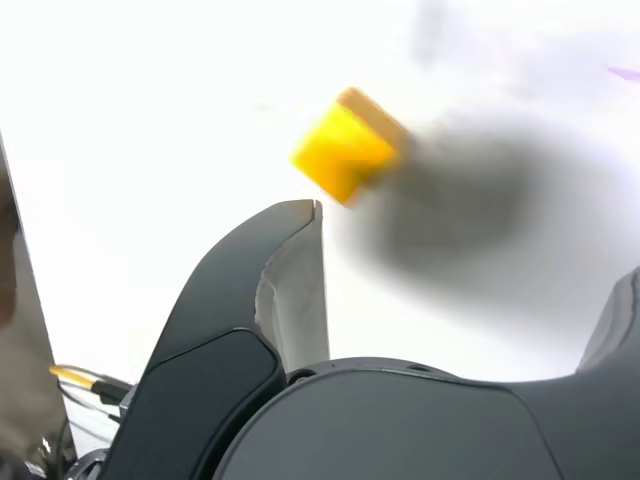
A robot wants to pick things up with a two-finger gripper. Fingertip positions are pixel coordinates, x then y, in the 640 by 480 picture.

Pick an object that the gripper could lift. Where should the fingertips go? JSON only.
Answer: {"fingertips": [[309, 104], [391, 177]]}

